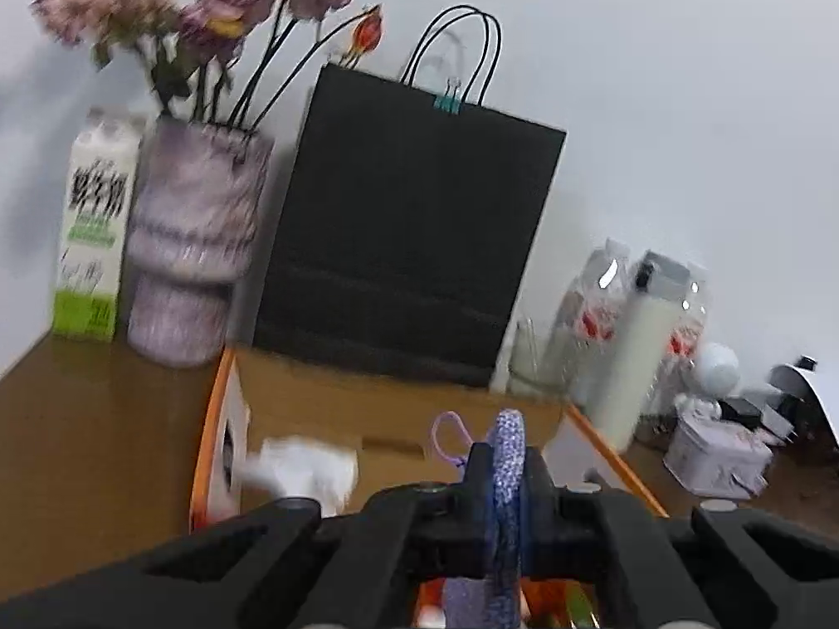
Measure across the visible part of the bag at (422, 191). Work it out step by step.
True size ≈ 24.6 cm
Endpoints: (295, 158), (539, 222)
Apparent size = √((539 − 295)² + (222 − 158)²) = 252 px
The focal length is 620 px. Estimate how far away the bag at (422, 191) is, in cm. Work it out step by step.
Distance from the camera = focal length × true size / apparent size = 620 × 24.6 / 252 = 60.5 cm
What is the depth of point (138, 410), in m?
0.459
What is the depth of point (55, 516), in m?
0.306
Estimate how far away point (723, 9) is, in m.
0.708
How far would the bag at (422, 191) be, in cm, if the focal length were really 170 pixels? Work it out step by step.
Distance from the camera = focal length × true size / apparent size = 170 × 24.6 / 252 = 16.6 cm
